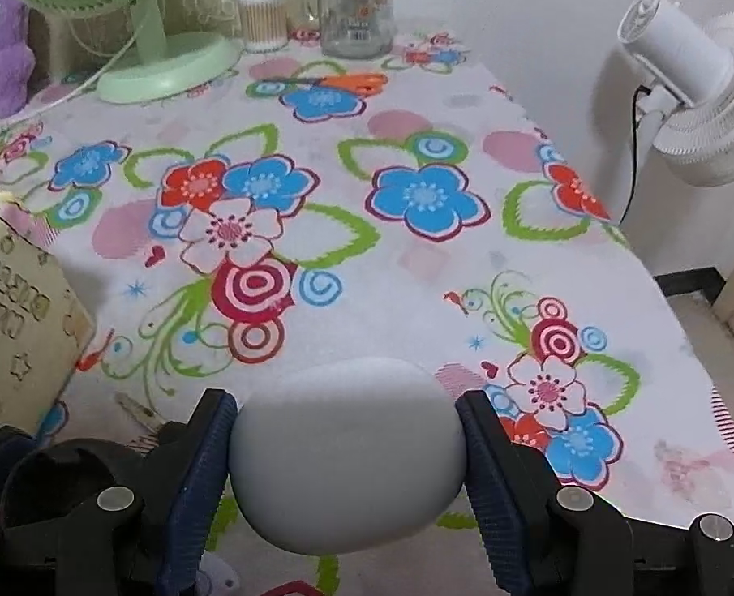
### Tell me the distance between the camera and the spot at pixel (x=114, y=164). [cm]
around 36.8 cm

### Tell me the distance between the camera and the spot at pixel (x=512, y=76). [cm]
around 68.9 cm

### Tell me the distance between the camera and the spot at pixel (x=285, y=340). [cm]
around 24.9 cm

